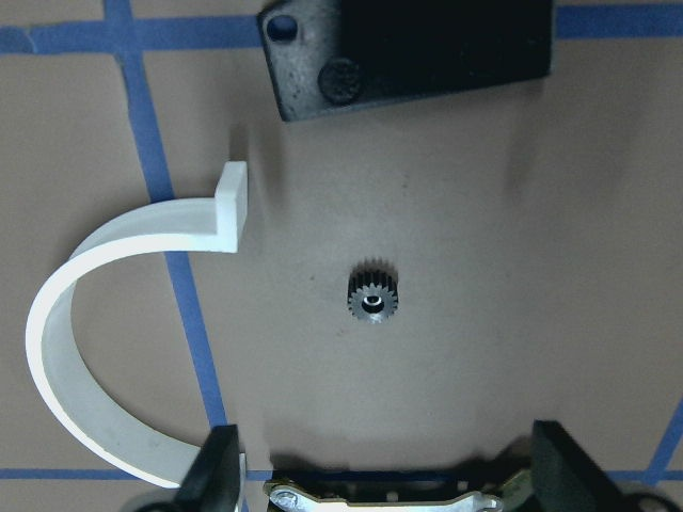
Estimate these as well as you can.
### Of the surface at 208,202 and the surface at 118,395, which has the smaller depth?
the surface at 208,202

### Of the surface at 615,276 and the surface at 86,469, which has the smaller depth?
the surface at 615,276

### Of the surface at 628,420 and the surface at 242,256, which has the smaller depth?
the surface at 242,256

### does the surface at 235,281 exceed 100mm in distance from the camera
Return a boolean.
true

